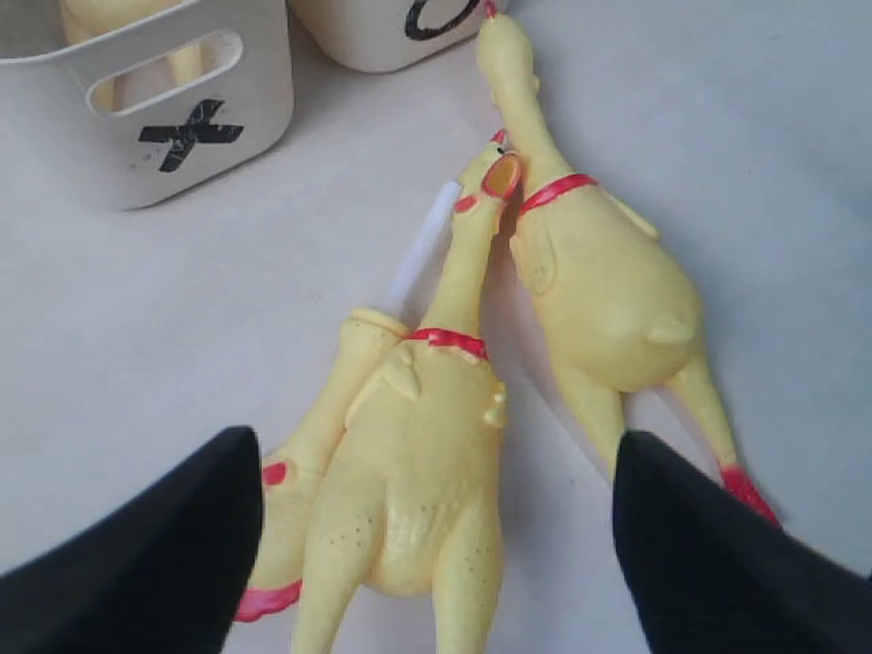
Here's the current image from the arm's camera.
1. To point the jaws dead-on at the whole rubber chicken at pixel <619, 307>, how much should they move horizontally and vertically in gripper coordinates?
94 mm to the right, 55 mm down.
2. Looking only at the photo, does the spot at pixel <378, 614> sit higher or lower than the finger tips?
Lower.
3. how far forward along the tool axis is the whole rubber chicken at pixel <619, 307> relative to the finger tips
~222 mm.
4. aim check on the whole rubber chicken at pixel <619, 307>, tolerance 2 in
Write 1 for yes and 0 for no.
0
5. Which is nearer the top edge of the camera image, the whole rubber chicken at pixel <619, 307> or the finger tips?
The whole rubber chicken at pixel <619, 307>.
